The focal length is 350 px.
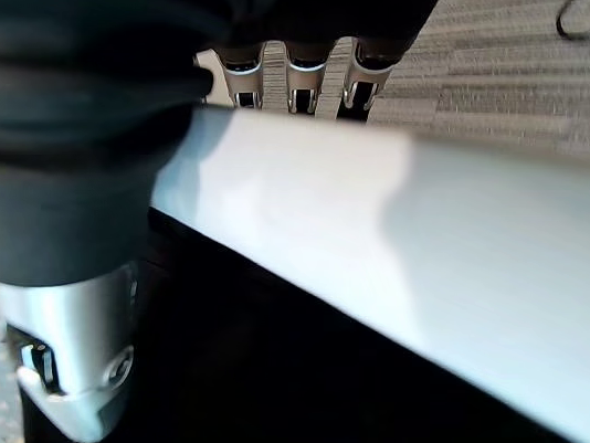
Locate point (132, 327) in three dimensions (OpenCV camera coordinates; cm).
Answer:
(-4.7, 3.1, 9.8)

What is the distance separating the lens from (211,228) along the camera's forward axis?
82 millimetres

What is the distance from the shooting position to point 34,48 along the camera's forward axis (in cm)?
4.1

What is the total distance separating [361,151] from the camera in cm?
6.7

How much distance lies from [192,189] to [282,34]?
0.044 metres

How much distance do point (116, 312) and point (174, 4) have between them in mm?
71

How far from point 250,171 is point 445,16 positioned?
26.99 inches

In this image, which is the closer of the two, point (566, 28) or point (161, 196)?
point (161, 196)

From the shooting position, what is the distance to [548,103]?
0.514 m

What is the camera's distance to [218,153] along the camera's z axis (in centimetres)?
8.0

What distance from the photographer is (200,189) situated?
0.271 ft

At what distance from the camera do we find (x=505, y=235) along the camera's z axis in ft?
0.184

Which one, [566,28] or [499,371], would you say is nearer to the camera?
[499,371]

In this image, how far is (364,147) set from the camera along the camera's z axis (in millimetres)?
67

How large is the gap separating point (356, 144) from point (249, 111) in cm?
2.7

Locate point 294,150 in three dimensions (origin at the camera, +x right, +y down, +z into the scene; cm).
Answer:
(0.0, -1.5, 7.4)

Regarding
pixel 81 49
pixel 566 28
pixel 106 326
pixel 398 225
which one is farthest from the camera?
pixel 566 28
